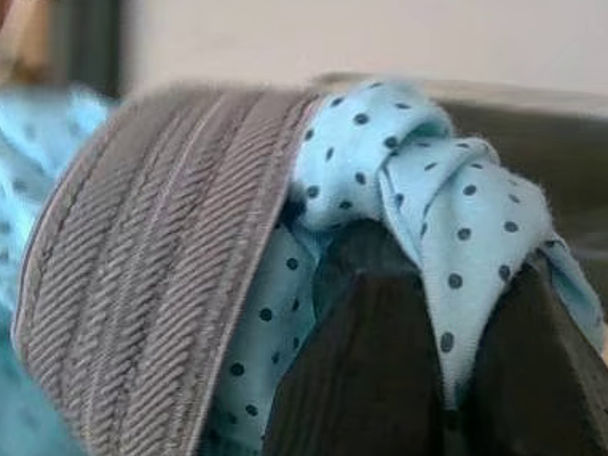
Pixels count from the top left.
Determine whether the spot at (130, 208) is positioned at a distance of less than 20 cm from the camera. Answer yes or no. Yes.
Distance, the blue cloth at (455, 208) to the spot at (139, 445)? About 0.049 m.
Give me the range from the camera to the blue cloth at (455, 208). About 0.075 m.
